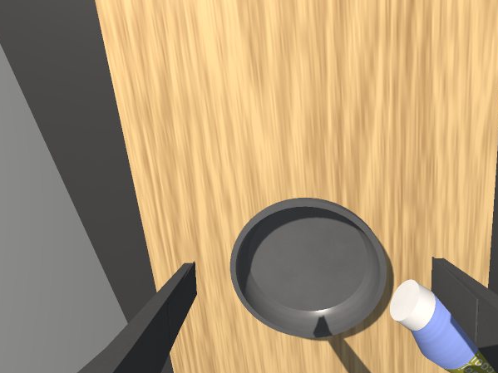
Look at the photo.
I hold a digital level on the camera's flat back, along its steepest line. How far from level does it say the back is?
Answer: About 23 degrees
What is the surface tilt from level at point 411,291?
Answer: About 90 degrees
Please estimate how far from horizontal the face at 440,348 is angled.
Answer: About 34 degrees
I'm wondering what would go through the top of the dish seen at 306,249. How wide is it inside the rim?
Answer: About 10 centimetres
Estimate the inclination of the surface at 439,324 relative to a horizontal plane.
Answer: About 36 degrees
